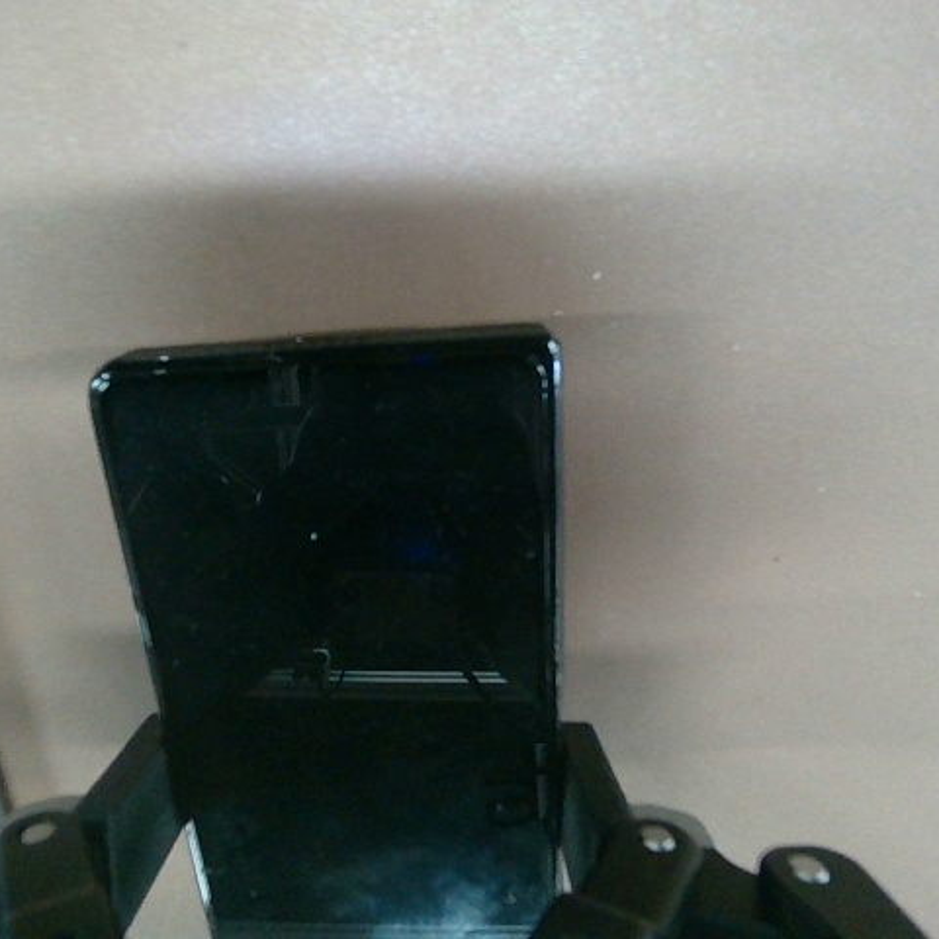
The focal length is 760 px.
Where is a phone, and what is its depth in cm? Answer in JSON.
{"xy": [333, 499], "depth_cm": 11.7}
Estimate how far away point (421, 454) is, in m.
0.11
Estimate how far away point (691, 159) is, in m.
0.12
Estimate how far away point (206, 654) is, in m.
0.13
